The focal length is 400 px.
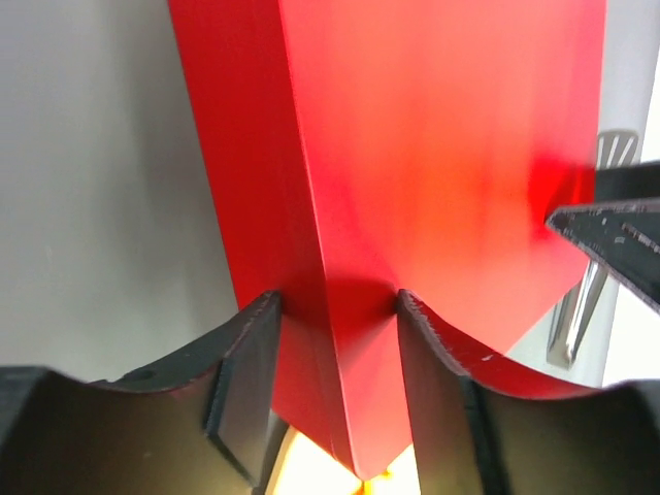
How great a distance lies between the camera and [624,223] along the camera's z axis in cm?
20.9

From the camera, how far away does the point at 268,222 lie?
0.129 meters

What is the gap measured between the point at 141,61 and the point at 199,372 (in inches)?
4.62

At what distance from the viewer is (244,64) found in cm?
11.3

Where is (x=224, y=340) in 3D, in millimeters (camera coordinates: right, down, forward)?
(-26, 22, 95)

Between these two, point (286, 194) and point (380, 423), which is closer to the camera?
point (286, 194)

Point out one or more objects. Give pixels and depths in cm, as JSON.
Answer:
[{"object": "box", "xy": [443, 155], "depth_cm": 15.0}]

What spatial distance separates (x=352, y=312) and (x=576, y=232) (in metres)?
0.162

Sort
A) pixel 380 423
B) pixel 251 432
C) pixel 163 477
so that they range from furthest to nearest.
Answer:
pixel 380 423, pixel 251 432, pixel 163 477

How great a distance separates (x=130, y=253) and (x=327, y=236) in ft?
0.258

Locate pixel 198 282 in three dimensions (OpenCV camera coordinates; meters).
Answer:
(-0.056, 0.014, 0.165)

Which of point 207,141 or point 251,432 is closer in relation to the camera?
point 251,432

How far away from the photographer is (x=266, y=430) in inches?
4.60

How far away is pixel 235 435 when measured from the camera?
85 mm

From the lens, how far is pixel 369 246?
0.129 meters

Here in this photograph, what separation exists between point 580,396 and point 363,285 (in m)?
0.091

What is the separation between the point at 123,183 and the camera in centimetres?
14.1

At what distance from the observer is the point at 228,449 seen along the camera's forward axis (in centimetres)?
7.9
